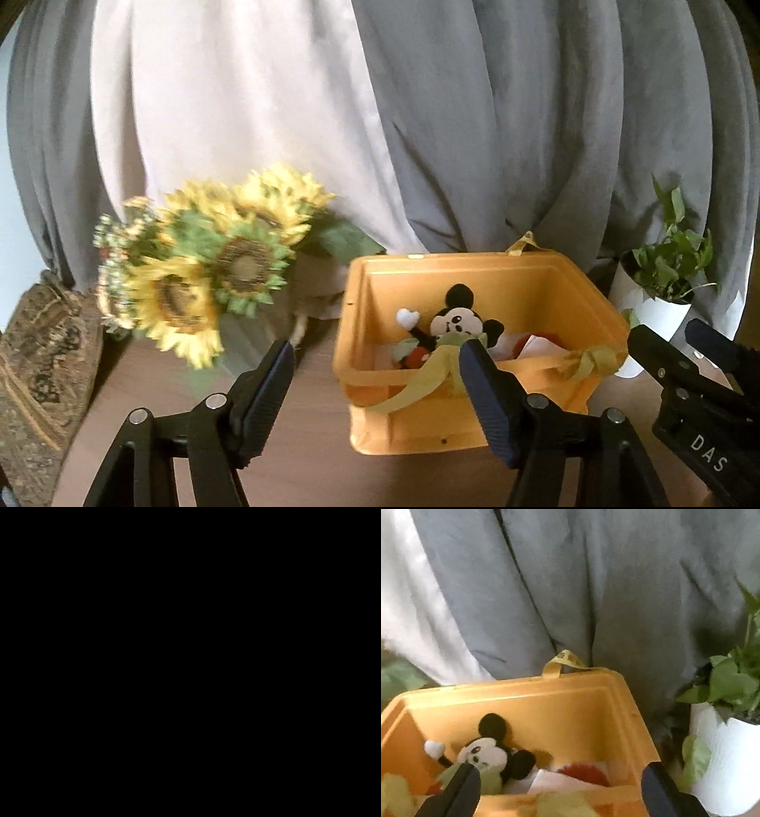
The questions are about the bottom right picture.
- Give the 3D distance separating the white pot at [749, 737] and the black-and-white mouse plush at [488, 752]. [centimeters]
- Taking depth into account, the white pot at [749, 737] and the black-and-white mouse plush at [488, 752] are 26.5 cm apart.
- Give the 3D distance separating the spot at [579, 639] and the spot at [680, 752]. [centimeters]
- Taking depth into account, the spot at [579, 639] and the spot at [680, 752] are 22.2 cm apart.
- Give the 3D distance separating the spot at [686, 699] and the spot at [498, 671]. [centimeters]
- Taking depth into account, the spot at [686, 699] and the spot at [498, 671] are 31.8 cm apart.
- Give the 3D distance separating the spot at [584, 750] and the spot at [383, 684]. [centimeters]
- Taking depth into account, the spot at [584, 750] and the spot at [383, 684] are 28.6 cm apart.
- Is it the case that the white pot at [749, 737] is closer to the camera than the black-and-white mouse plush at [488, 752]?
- yes
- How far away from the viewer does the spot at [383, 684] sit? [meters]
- The spot at [383, 684] is at a depth of 0.325 m.
